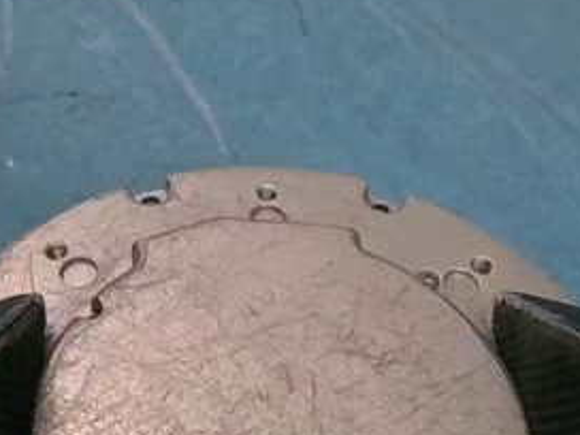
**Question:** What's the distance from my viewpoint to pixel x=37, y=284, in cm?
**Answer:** 10.6 centimetres

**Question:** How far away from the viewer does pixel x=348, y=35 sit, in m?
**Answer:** 0.209 metres

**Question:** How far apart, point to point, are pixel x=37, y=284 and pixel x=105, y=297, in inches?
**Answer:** 0.5 inches

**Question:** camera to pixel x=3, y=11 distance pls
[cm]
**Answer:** 20.7 centimetres

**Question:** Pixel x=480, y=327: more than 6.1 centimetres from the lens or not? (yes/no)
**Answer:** Yes

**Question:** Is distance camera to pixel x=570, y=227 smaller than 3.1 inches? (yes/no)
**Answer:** No

